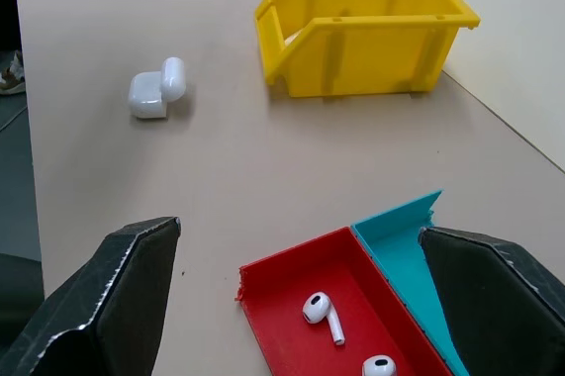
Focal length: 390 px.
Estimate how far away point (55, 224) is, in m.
0.26
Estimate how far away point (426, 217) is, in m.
0.27
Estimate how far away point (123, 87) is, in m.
0.36
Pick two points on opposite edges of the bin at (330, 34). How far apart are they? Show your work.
Actual size ≈ 17.7 cm
Endpoints: (258, 34), (455, 34)
Size in the image = 455 - 258 = 197 px
